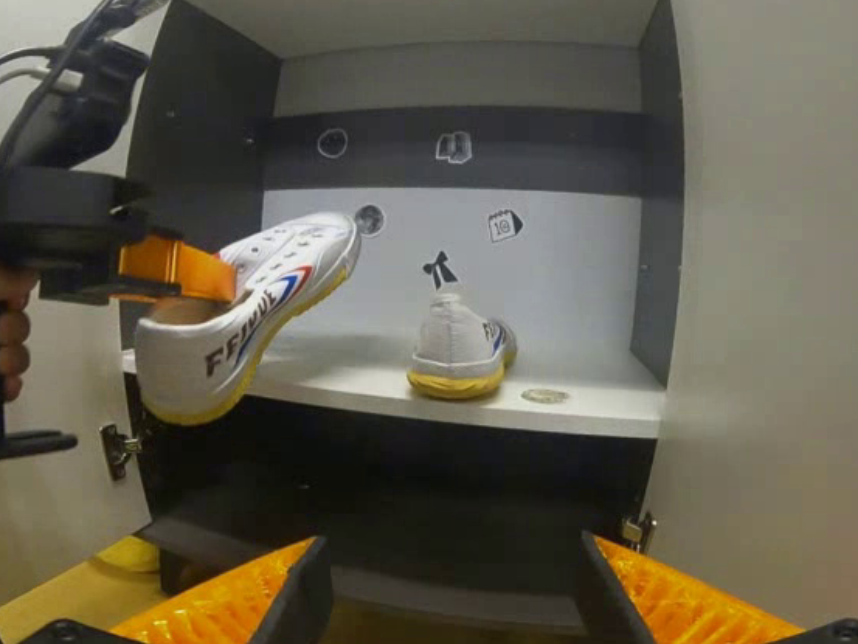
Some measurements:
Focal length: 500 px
Query: How far does the shoe near (464, 356) lie from the point of view of this shot? I need it in centimetres. Just the number.
Result: 34.0
Query: How wide is the shoe near (464, 356), so I know how far to open the claw? I need it in centimetres. Just the number.
Result: 6.7
